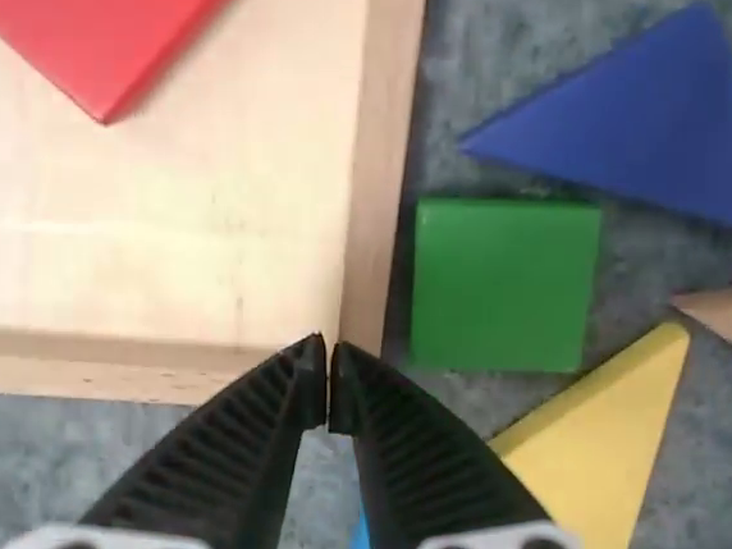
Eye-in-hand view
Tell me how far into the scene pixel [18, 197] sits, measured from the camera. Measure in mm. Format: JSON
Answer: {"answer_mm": 115}
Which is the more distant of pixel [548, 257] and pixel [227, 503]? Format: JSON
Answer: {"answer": "pixel [548, 257]"}
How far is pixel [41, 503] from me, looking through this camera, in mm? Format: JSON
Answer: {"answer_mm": 142}
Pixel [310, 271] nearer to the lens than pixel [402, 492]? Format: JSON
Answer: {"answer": false}
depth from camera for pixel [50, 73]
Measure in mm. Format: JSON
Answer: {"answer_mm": 100}
